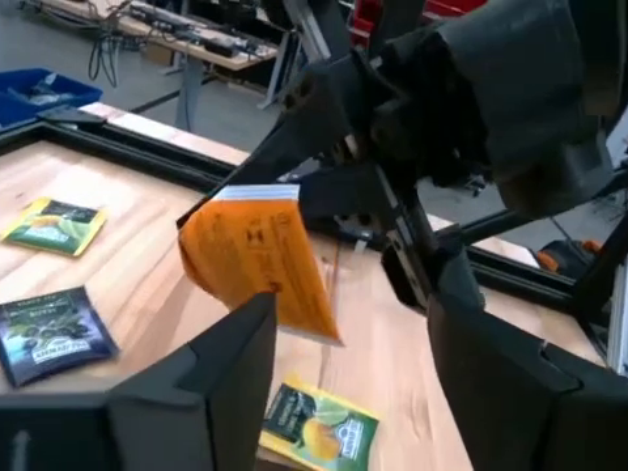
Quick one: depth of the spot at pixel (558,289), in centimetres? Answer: 57.1
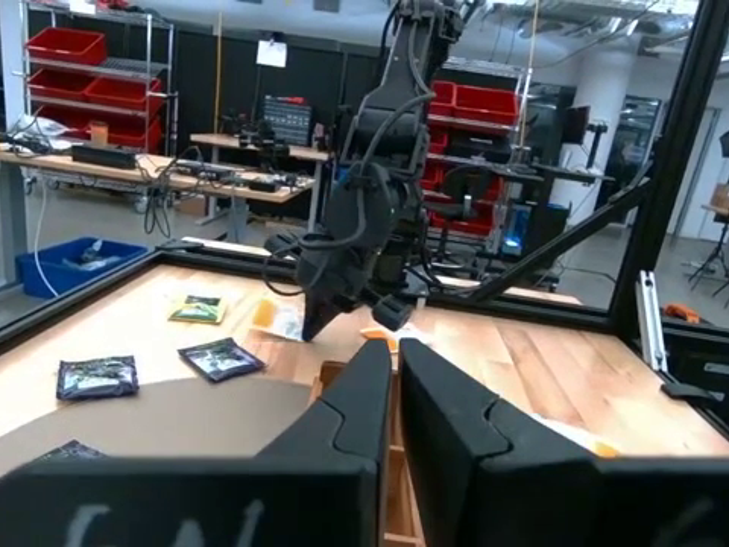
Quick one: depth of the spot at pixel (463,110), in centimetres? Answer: 403.8
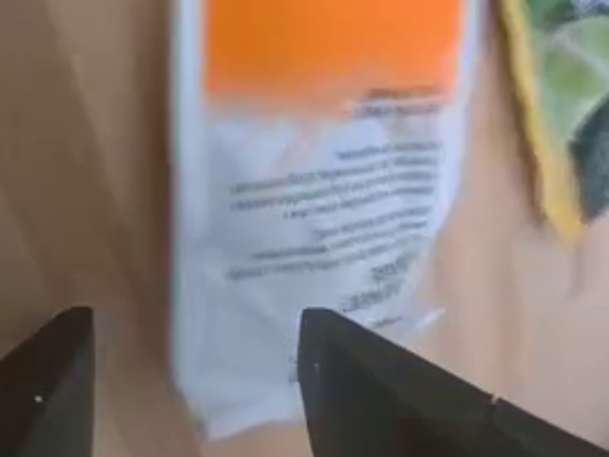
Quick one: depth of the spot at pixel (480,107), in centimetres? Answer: 16.3
